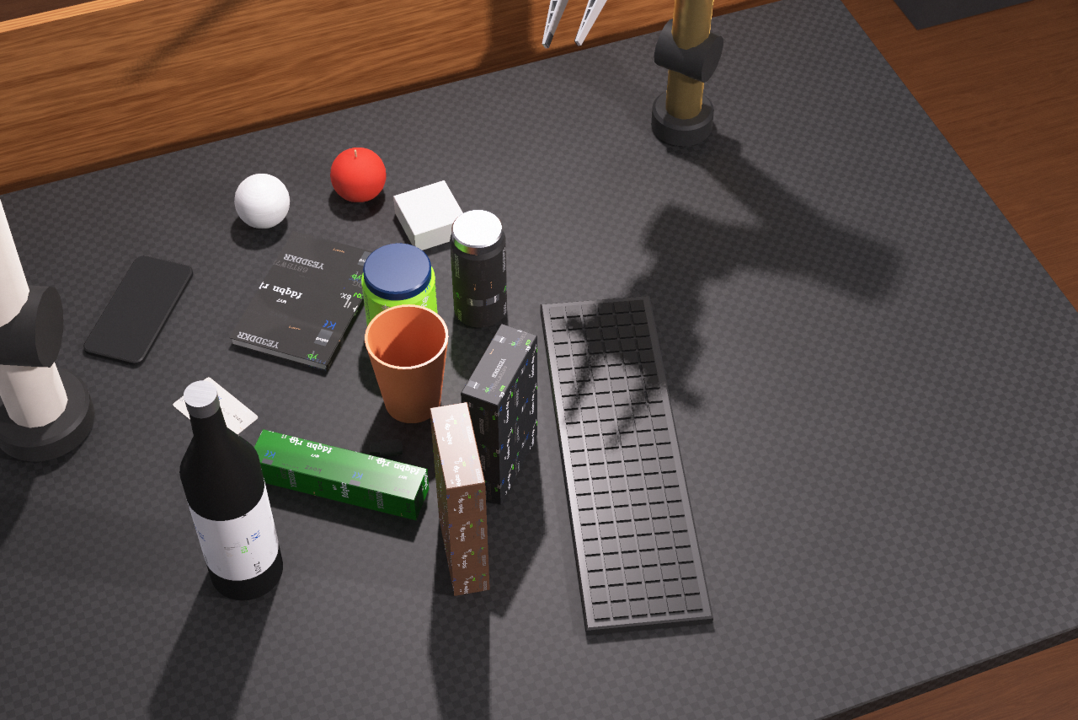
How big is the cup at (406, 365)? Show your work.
Physical size ≈ 13.3 cm
Endpoints: (406, 304), (406, 422)
Size in the image = 422 − 304 = 118 px
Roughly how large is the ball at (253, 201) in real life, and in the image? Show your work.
Physical size ≈ 6.5 cm
Endpoints: (234, 201), (289, 201)
Size in the image = 289 − 234 = 55 px
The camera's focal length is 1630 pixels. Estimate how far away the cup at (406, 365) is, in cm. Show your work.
Distance = focal length × physical size ÷ size in the image = 1630 × 13.3 ÷ 118 = 183.7 cm
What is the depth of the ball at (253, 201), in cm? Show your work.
Distance = focal length × physical size ÷ size in the image = 1630 × 6.5 ÷ 55 = 192.6 cm
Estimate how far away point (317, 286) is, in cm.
192.4
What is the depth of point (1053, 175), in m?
3.195
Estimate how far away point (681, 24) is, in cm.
196.0
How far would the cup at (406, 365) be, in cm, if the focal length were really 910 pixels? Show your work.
Distance = focal length × physical size ÷ size in the image = 910 × 13.3 ÷ 118 = 102.6 cm
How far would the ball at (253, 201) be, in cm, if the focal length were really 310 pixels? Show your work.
Distance = focal length × physical size ÷ size in the image = 310 × 6.5 ÷ 55 = 36.6 cm
